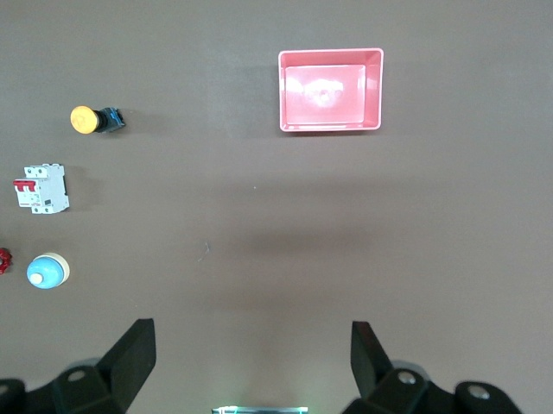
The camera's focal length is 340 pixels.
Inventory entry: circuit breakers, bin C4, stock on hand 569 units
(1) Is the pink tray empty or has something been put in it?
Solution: The pink tray is empty.
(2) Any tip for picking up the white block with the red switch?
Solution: Grip the sides, avoid the red lever.
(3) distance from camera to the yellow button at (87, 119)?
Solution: 0.475 m
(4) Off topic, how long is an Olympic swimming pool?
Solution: An Olympic swimming pool is 50 metres long.
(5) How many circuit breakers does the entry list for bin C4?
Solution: The entry lists 569 units on hand.
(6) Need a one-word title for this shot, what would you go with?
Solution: Workspace
